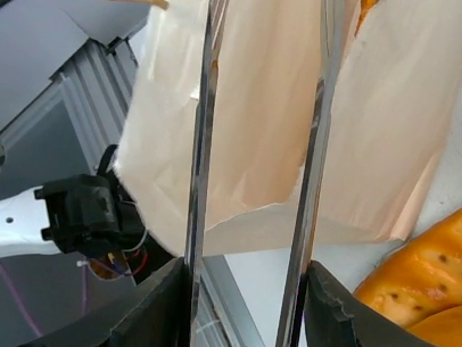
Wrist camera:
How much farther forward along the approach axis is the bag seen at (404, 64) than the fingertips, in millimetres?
139 millimetres
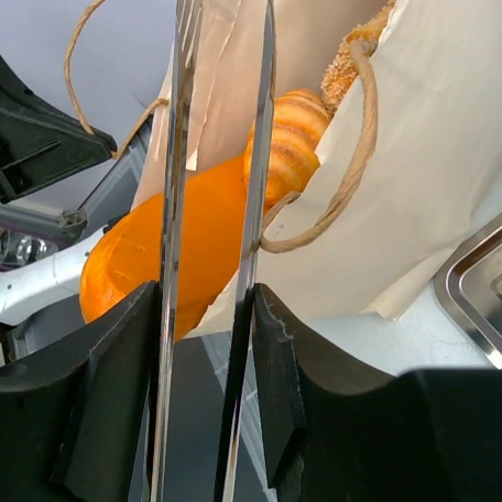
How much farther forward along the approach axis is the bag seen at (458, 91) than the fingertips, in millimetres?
146 millimetres
